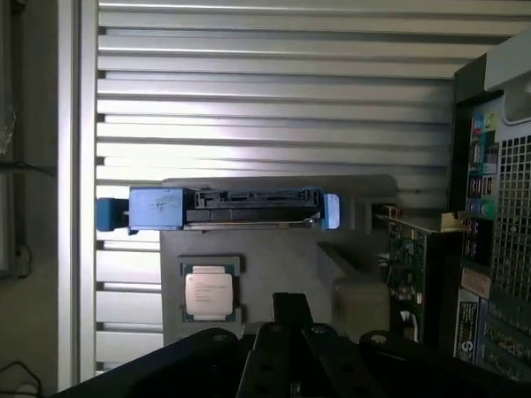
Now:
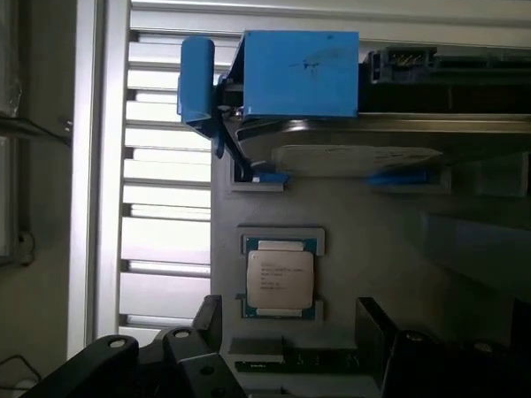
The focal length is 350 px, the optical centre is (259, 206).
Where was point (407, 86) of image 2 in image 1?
[211, 209]
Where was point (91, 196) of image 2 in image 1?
[73, 236]
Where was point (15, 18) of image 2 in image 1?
[7, 50]
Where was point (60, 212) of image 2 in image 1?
[54, 228]
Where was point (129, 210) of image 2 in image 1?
[102, 244]
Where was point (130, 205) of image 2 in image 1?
[102, 241]
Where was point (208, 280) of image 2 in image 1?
[160, 295]
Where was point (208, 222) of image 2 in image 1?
[159, 253]
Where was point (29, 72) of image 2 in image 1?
[22, 98]
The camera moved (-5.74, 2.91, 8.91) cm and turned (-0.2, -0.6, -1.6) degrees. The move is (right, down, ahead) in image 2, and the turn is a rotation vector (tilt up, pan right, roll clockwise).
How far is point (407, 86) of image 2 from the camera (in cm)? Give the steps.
Match in image 1: (211, 209)
Lens distortion: small
Without the rotation = (211, 209) rotated by (0.2, 0.6, 1.6) degrees = (215, 206)
Parallax in x = 215 - 407 = -192 px
Pixels from centre = 215 - 259 = -44 px
Depth = (focal length * move right - pixels from centre * move ahead) / parallax = (350 * (-5.74) - (-44) * 8.91) / (-192) = (-2009 - (-392.04)) / (-192) = -1616.96 / (-192) = 8.4 cm
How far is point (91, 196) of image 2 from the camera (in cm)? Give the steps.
Match in image 1: (73, 236)
Lens distortion: small
Without the rotation = (73, 236) rotated by (0.2, 0.6, 1.6) degrees = (77, 229)
Parallax in y = 229 - 196 = 33 px
Pixels from centre = 229 - 206 = 23 px
Depth = (focal length * move down - pixels from centre * move ahead) / parallax = (350 * 2.91 - 23 * 8.91) / 33 = (1018.5 - 204.93) / 33 = 813.57 / 33 = 24.7 cm
